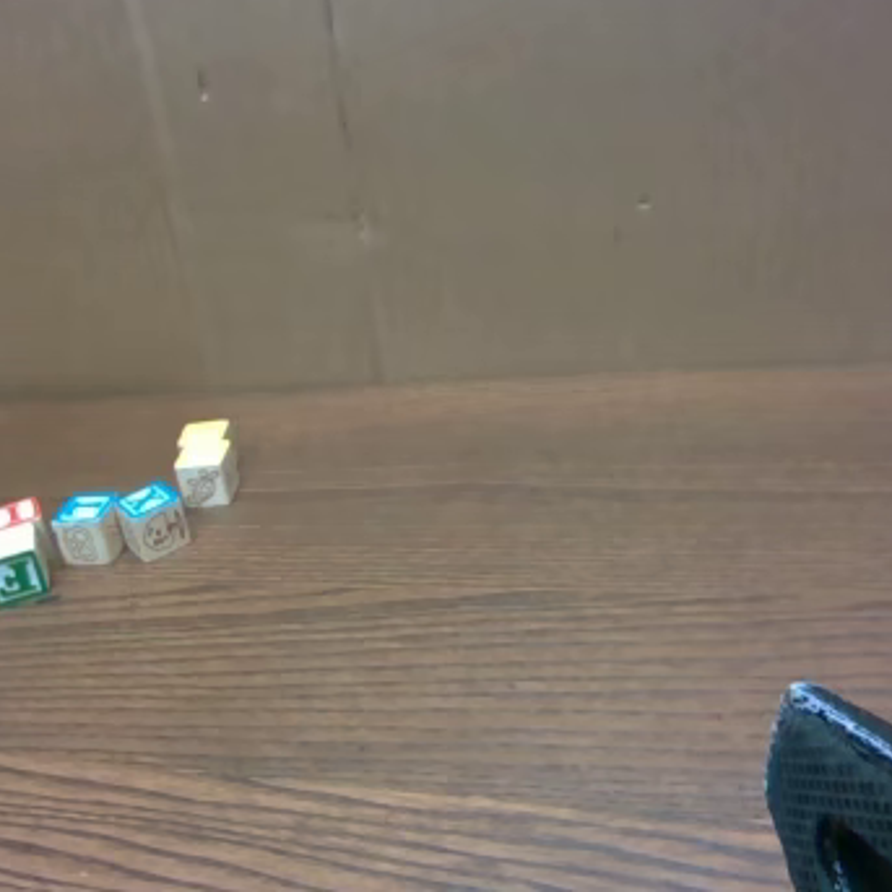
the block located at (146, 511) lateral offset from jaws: left by 12 centimetres
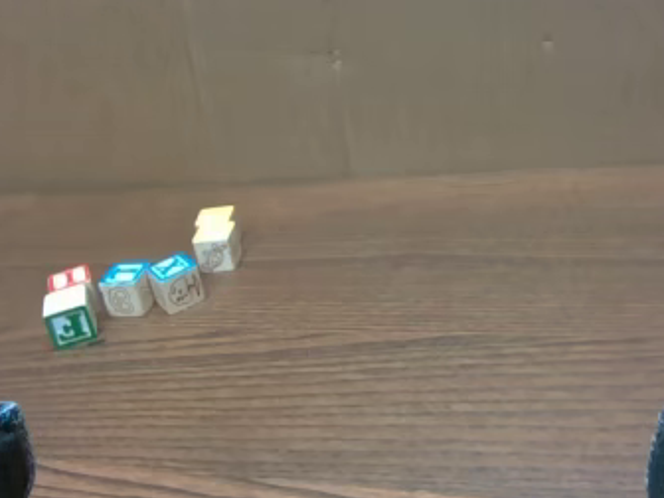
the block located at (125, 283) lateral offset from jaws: left by 16 centimetres
